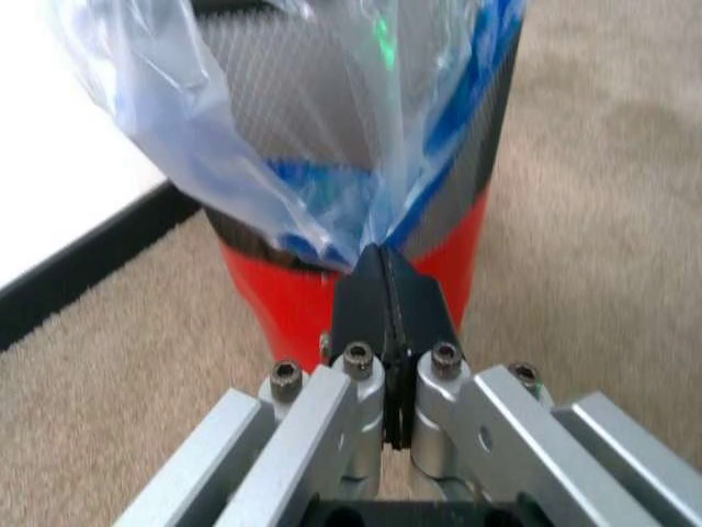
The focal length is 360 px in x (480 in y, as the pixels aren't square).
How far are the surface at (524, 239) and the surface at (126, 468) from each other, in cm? Roughly 41.6 centimeters in a straight line.
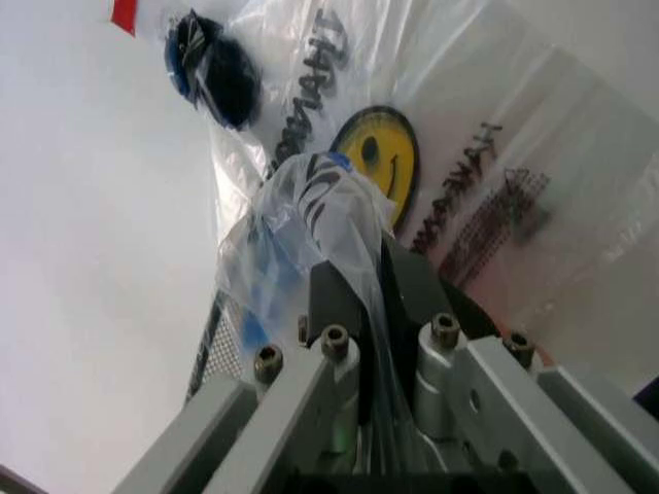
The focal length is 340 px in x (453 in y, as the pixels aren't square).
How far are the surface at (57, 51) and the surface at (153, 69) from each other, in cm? Roughly 11.1 centimeters in a straight line.
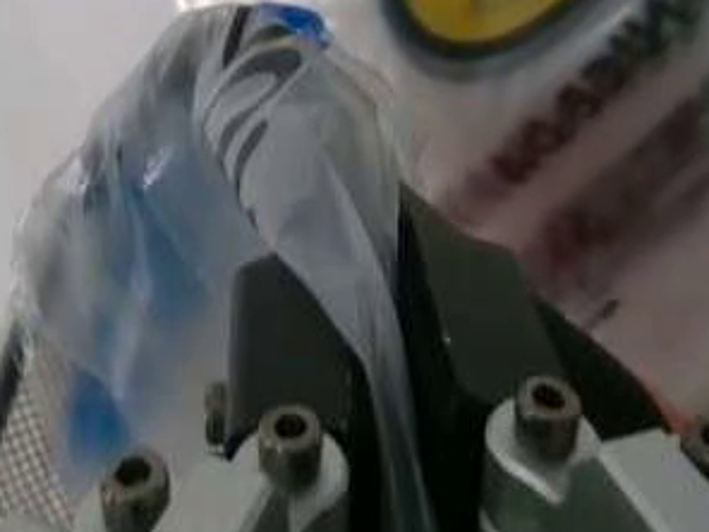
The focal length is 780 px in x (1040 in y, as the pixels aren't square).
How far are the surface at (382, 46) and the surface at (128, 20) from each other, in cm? Roughly 16.3 centimeters in a straight line.
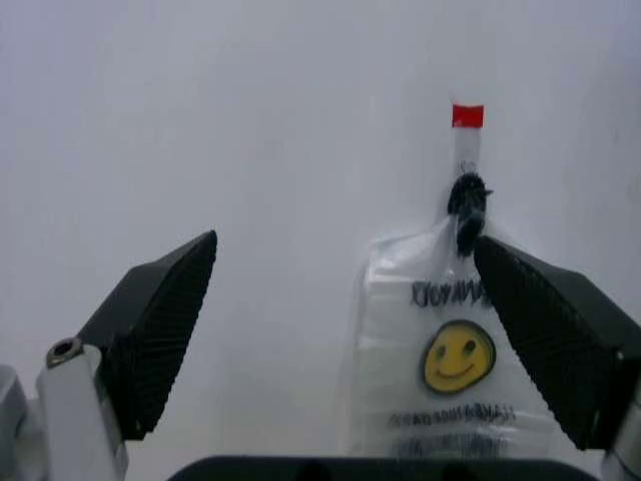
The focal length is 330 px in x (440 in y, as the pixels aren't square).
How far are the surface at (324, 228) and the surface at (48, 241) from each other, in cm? Roughly 34.6 centimeters in a straight line.
